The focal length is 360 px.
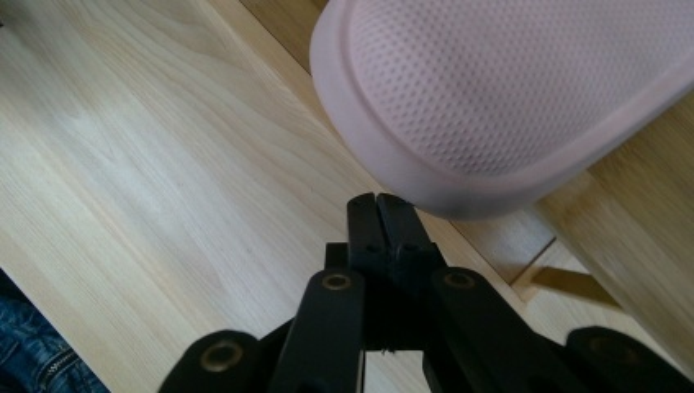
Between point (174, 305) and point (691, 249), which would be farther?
point (174, 305)

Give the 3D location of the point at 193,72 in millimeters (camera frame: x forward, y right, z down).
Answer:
(310, -133, -108)

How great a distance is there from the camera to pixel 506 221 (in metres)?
0.306

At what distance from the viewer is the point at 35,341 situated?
1.033ft

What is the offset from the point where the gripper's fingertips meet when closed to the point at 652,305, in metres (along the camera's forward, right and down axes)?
(0.002, 0.090, 0.029)

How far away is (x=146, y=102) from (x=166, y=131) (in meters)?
0.031

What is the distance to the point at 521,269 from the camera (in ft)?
0.995

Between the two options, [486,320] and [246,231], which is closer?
[486,320]

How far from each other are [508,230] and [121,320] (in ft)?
1.096

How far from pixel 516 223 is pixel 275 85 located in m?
0.241

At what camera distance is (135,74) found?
1.011ft

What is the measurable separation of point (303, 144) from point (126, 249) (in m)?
0.173

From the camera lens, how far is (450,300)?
0.071m

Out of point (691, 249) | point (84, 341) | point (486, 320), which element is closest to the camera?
point (486, 320)

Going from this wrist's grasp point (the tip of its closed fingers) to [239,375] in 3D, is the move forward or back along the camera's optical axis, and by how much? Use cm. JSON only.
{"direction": "back", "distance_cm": 5.8}

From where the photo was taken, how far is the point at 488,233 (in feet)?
1.000

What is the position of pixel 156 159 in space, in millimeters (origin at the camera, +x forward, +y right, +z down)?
(304, -163, -31)

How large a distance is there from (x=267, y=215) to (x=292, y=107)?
96 millimetres

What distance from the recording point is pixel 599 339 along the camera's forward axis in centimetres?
6.3

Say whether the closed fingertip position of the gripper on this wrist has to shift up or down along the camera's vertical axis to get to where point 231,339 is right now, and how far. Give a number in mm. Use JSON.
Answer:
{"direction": "down", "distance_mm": 18}

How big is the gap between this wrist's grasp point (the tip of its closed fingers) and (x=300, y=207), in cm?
19.9

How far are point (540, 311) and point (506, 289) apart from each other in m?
0.042

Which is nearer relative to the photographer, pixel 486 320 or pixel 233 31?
pixel 486 320

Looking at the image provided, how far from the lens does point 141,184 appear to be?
30.2cm

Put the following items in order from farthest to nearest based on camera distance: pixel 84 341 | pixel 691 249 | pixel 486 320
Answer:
pixel 84 341 > pixel 691 249 > pixel 486 320

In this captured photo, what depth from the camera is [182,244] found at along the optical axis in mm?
300

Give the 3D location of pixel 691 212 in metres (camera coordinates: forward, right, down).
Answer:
(0.117, 0.114, 0.005)
